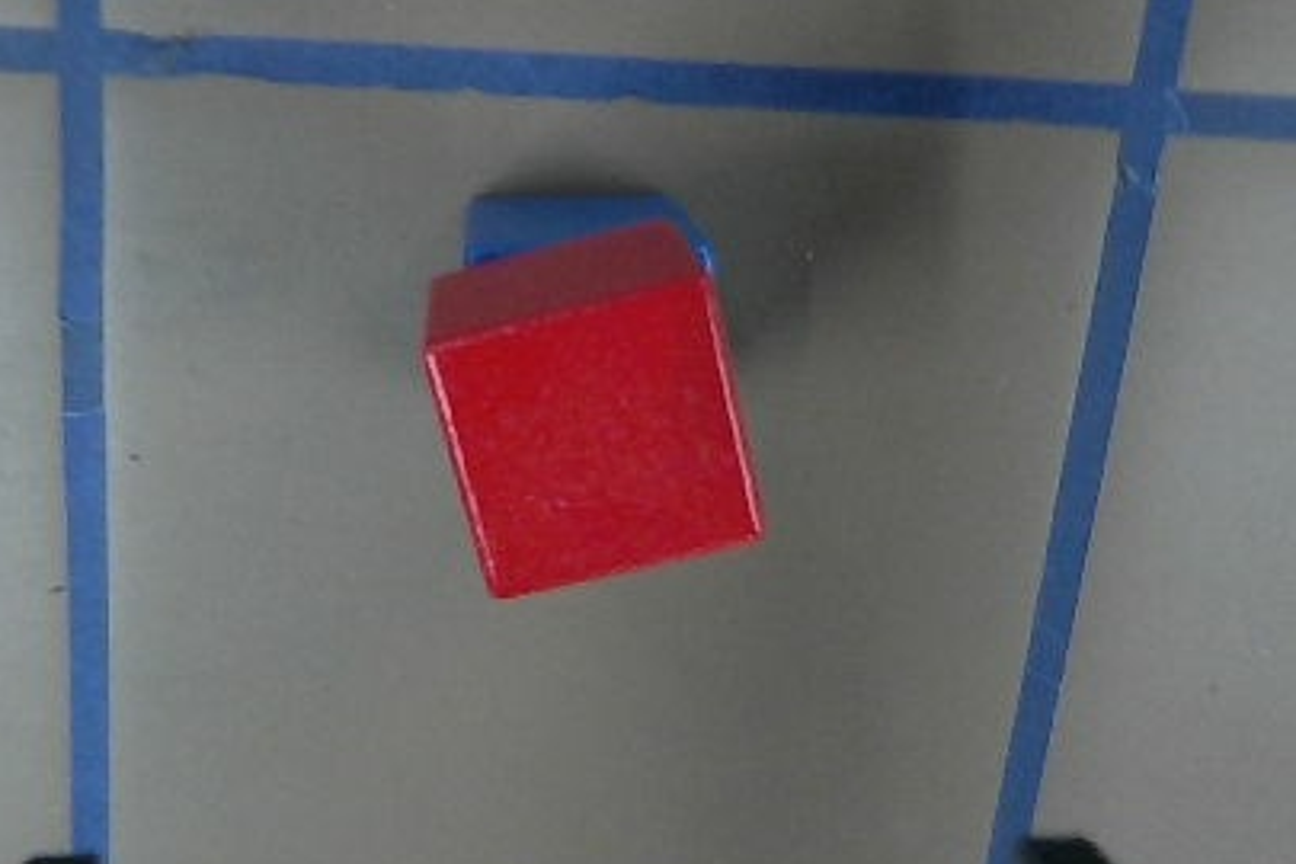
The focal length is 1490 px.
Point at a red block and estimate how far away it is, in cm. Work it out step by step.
Pixel: (577, 360)
Edges: (450, 440), (731, 376)
Size in pixels = √((731 - 450)² + (440 - 376)²) = 288 px
Actual size ≈ 4.9 cm
Depth = focal length · actual size / size in pixels = 1490 · 4.9 / 288 = 25.4 cm
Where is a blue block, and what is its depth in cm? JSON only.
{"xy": [513, 222], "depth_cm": 32.2}
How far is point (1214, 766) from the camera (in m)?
0.375
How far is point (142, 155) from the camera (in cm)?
33.4
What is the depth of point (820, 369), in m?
0.346
